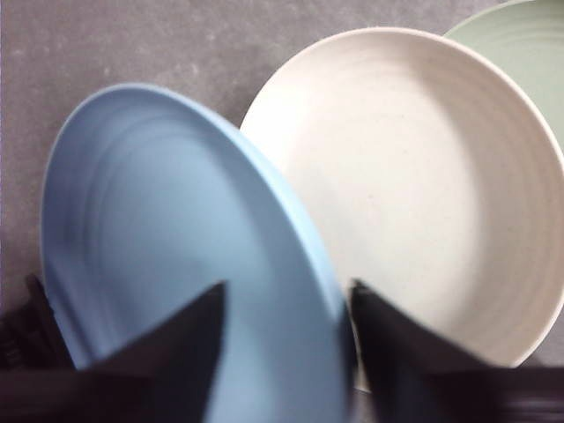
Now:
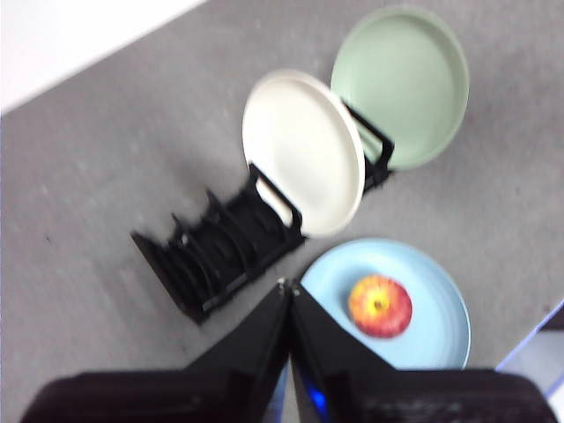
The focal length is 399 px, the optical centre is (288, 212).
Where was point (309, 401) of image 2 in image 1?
on the gripper
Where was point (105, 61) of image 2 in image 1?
out of view
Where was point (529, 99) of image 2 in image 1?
out of view
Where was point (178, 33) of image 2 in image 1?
out of view
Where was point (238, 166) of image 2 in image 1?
hidden
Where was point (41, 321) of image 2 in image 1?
out of view
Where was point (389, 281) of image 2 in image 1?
out of view
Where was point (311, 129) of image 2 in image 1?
[400, 164]
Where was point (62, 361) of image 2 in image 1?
out of view
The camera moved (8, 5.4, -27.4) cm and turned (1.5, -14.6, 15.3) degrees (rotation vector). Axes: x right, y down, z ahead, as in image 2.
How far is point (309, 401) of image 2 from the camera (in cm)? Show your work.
In image 1: it moves with the camera, so can't triangulate
Depth by eye ≈ 9.0 cm
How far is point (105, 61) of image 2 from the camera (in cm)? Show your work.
In image 1: out of view, so can't triangulate
Depth by eye ≈ 74.2 cm
